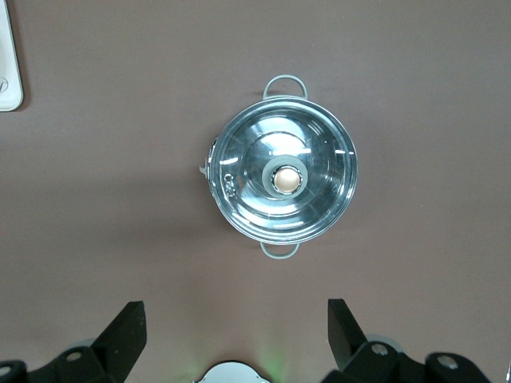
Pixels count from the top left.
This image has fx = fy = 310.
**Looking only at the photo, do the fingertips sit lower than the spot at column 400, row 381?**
No.

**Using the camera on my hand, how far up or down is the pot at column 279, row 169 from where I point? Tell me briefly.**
Shift 5.9 cm up to line up.

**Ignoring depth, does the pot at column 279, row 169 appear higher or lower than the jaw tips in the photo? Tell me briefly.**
The pot at column 279, row 169 is higher in the photo.

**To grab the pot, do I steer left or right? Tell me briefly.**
Right, judging by the image.

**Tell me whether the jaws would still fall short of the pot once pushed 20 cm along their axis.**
yes

